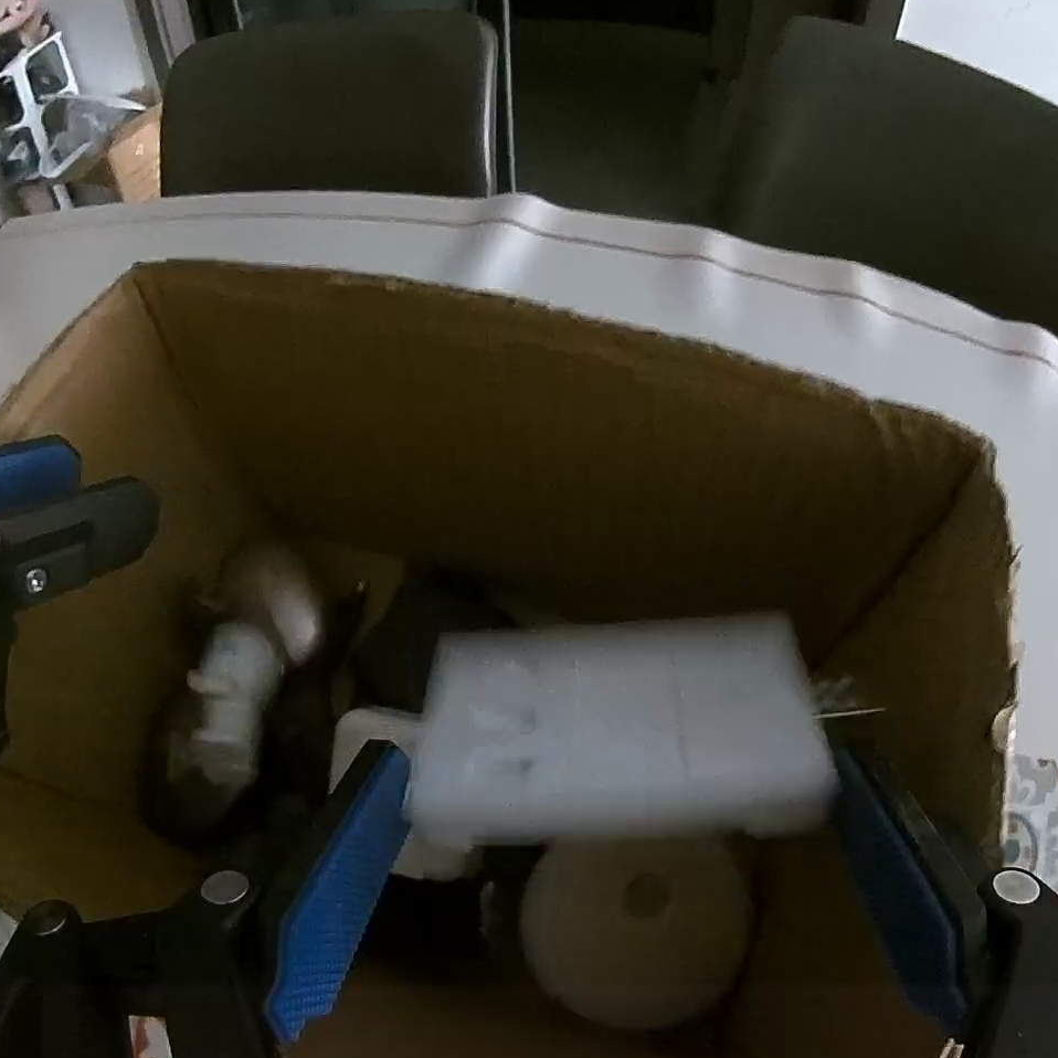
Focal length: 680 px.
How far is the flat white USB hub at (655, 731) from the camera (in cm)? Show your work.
Physical span ≈ 7.2 cm
Edges: (410, 746), (820, 722)
Apparent span = √((820 − 410)² + (746 − 722)²) = 411 px
Distance = focal length × physical span / apparent span = 680 × 7.2 / 411 = 11.9 cm
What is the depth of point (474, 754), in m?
0.11
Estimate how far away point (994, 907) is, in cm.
6.7
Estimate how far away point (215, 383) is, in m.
0.18
